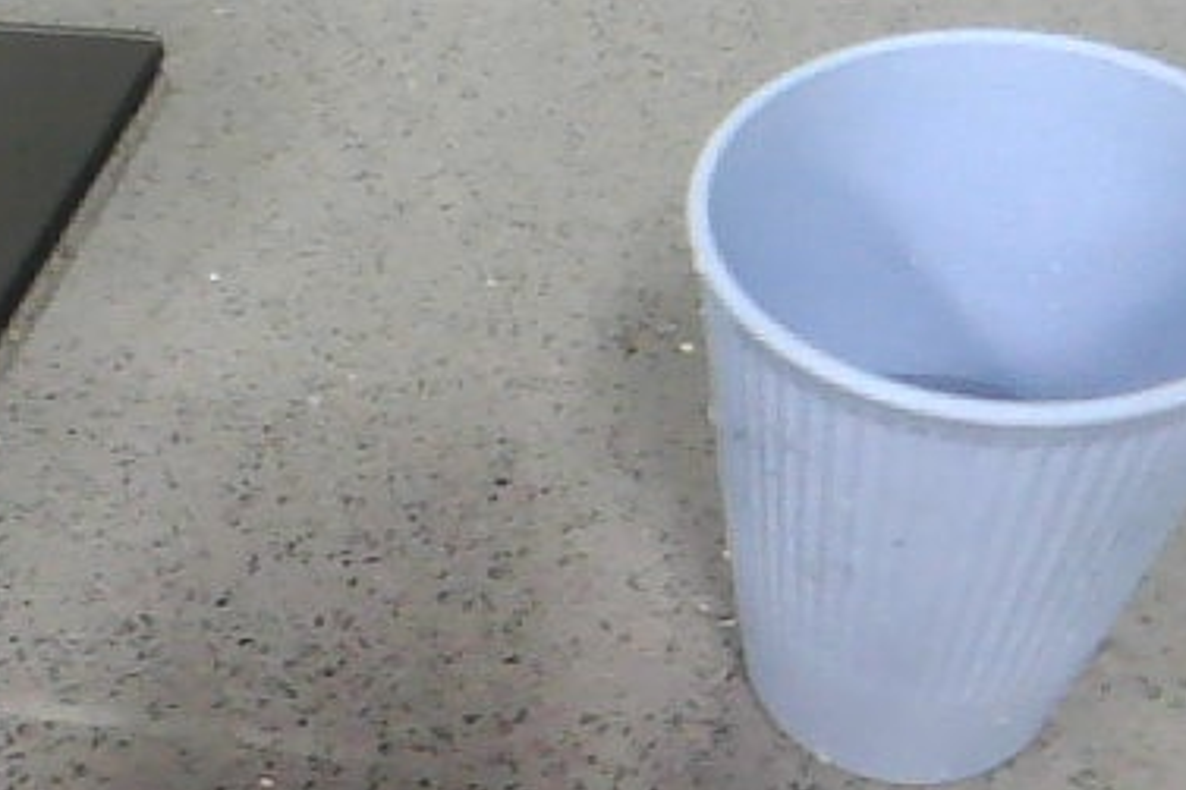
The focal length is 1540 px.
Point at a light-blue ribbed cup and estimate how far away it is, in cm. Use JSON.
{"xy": [998, 426], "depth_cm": 18.5}
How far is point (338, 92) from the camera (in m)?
0.430
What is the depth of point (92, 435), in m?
0.348
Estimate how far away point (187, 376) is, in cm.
35.9
